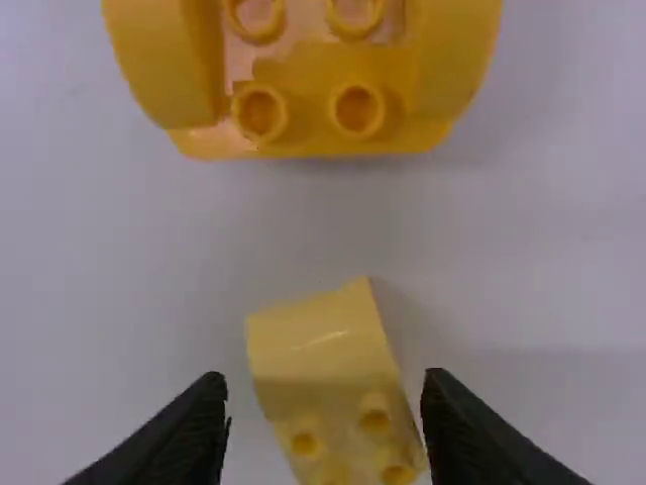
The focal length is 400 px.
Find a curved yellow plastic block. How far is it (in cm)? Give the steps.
Pixel: (324, 368)
Opposite edges: (267, 419), (398, 376)
Size in the image = √((398 − 267)² + (419 − 376)²) = 138 px
Physical size ≈ 2.9 cm
Depth = focal length × physical size ÷ size in the image = 400 × 2.9 ÷ 138 = 8.4 cm
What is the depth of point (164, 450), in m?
0.068
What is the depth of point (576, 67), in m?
0.084
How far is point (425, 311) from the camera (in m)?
0.102
